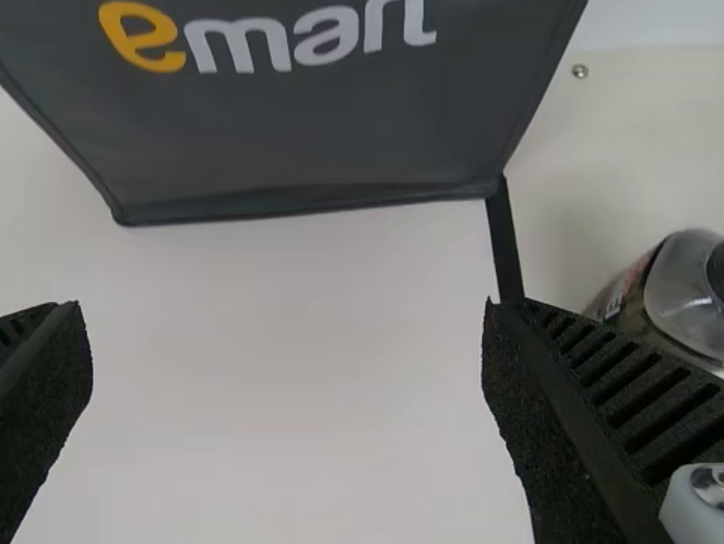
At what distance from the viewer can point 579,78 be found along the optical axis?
501mm

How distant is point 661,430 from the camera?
0.264 ft

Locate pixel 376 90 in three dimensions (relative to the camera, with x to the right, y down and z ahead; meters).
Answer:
(0.007, -0.095, 0.311)

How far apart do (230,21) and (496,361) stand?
0.652 feet

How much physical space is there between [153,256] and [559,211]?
0.311 metres

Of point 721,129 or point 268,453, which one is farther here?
point 721,129

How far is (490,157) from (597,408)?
1.141 feet

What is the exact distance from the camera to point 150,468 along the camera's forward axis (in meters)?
0.388

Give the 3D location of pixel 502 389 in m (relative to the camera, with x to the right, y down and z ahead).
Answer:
(0.025, 0.021, 0.107)

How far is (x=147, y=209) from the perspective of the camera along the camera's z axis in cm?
43.2

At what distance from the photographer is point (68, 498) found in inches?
14.96

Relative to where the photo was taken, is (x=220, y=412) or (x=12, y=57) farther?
(x=220, y=412)

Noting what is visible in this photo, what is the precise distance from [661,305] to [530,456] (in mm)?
249

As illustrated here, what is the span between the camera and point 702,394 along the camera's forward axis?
84 millimetres

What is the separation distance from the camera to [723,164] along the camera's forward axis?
18.74 inches

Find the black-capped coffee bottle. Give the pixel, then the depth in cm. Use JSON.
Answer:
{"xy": [702, 296], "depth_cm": 29.3}

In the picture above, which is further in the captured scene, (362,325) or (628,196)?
(628,196)

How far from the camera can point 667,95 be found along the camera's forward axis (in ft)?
1.630
